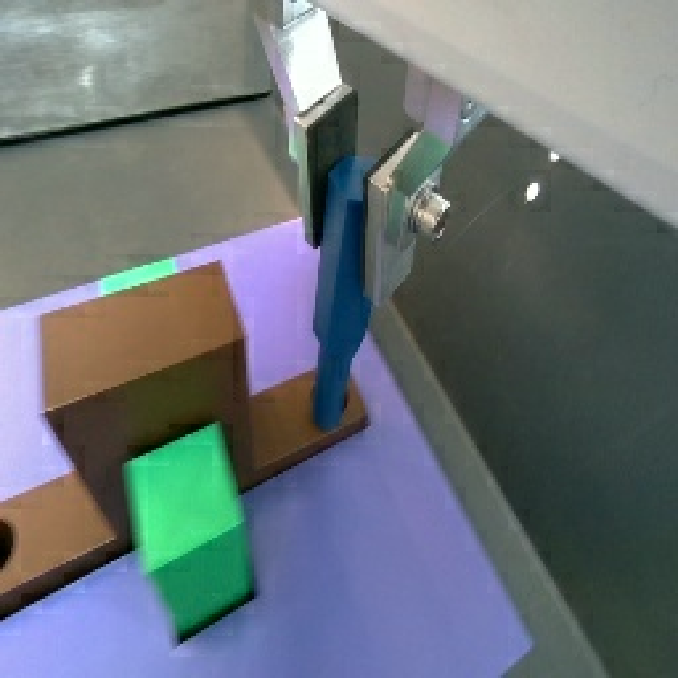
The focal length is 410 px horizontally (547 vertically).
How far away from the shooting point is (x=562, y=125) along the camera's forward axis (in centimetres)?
6.4

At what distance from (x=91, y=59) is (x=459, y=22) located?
18.01 inches

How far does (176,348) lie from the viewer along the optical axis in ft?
0.426

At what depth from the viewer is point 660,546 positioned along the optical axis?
0.637ft

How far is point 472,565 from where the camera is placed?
0.608 feet

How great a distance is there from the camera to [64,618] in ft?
0.523

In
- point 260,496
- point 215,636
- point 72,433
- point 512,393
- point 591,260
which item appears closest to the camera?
point 72,433

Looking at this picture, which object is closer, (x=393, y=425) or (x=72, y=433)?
(x=72, y=433)

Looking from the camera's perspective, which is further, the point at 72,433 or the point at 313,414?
the point at 313,414

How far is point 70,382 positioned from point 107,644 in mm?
87

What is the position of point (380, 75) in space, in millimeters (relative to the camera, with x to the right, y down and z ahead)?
(39, -159, 331)

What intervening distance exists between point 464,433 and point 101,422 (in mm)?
226

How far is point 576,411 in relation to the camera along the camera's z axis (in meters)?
0.223

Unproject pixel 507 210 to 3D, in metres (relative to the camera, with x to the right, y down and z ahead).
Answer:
(0.107, -0.058, 0.250)

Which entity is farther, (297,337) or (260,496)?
(297,337)

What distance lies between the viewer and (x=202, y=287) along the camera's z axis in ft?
0.472

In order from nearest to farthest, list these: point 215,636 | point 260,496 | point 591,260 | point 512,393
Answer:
point 215,636
point 260,496
point 591,260
point 512,393

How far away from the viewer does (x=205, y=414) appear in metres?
0.147

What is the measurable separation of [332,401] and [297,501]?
39 mm

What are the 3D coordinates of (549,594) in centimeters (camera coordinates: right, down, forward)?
(12.5, 11.0, 23.5)

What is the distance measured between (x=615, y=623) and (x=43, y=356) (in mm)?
272

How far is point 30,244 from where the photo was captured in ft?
1.081

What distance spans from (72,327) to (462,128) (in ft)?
0.404
